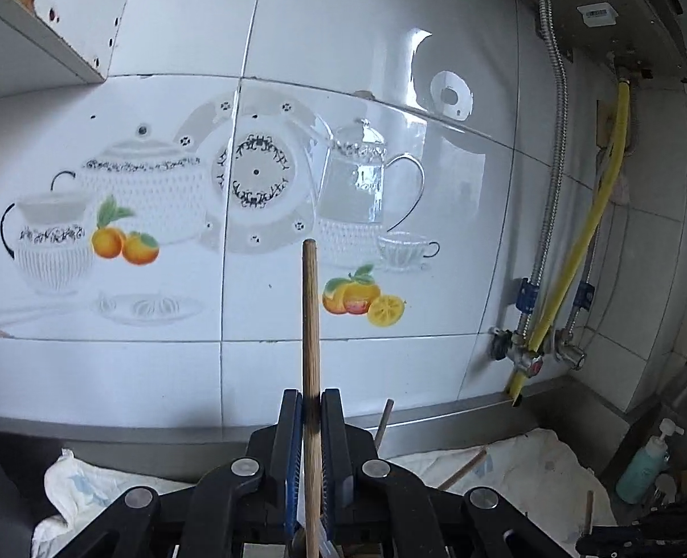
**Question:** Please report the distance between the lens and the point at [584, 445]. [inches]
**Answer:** 20.4 in.

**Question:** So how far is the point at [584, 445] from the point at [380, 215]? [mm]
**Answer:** It comes to 615 mm.

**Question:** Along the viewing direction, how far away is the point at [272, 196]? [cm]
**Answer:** Looks like 30.9 cm.

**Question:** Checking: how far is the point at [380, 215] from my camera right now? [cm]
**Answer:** Approximately 35.5 cm.

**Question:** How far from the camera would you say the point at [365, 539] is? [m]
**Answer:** Looks like 0.065 m.

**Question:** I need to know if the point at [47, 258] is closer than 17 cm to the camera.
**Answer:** no

